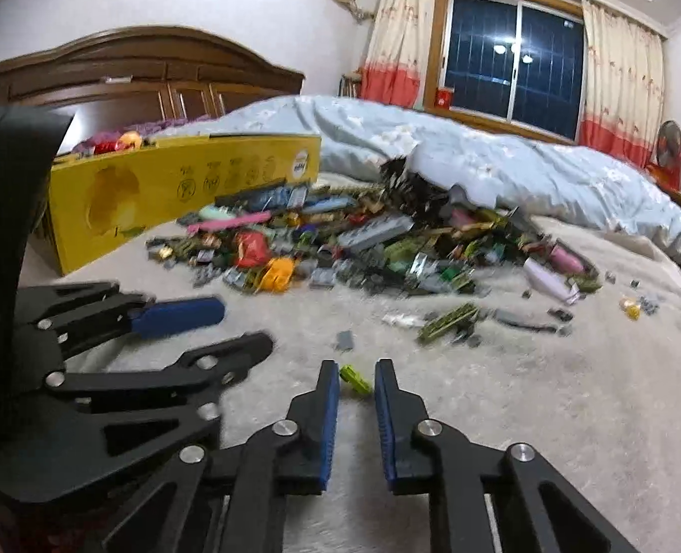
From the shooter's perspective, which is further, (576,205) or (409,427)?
(576,205)

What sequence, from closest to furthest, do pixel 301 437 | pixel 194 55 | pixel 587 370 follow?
pixel 301 437 → pixel 587 370 → pixel 194 55

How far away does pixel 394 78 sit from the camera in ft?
7.137

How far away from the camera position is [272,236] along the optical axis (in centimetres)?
26.7

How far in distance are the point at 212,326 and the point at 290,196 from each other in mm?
187

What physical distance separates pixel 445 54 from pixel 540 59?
3.049ft

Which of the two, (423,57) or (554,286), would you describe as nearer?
(554,286)

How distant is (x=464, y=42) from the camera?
6.926ft

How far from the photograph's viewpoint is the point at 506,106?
2.188 meters

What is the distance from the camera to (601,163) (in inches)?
23.04

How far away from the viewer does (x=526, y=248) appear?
25.9 cm

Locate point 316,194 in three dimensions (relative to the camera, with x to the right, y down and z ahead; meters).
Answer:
(-0.027, -0.090, 0.328)

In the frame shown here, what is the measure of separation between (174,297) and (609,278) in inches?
17.43

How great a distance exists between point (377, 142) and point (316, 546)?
0.749 meters

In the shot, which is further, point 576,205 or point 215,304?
point 576,205

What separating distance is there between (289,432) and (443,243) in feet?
0.729

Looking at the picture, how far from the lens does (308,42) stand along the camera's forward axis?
73.83 inches

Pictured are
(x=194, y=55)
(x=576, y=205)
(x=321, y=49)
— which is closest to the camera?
(x=576, y=205)

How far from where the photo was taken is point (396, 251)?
0.795 feet

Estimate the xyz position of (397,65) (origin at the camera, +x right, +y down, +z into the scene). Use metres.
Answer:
(0.456, -1.807, 2.134)

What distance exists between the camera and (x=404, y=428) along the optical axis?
77 millimetres

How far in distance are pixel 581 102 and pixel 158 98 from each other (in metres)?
3.100

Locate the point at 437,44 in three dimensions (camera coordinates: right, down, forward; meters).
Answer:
(0.856, -2.160, 2.121)
